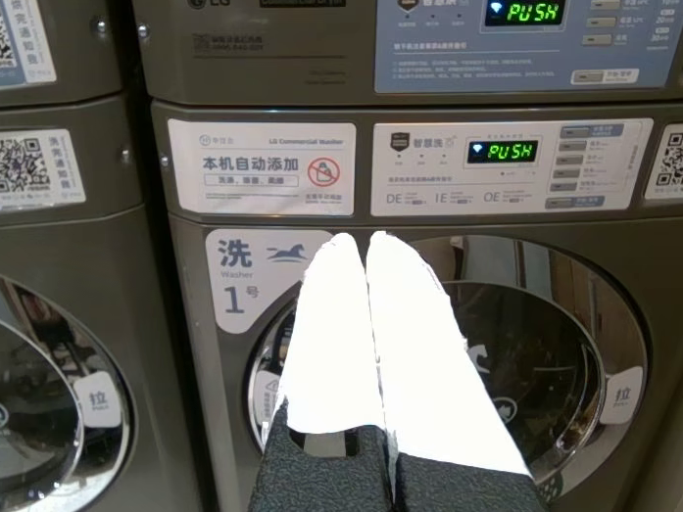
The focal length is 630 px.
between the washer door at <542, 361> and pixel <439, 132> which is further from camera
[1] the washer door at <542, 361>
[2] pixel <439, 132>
[1] the washer door at <542, 361>

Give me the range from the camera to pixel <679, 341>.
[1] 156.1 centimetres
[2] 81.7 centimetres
[2] 81.7 centimetres

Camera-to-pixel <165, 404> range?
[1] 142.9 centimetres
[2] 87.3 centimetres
[2] 87.3 centimetres

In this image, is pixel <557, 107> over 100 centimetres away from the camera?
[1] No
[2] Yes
[1] No

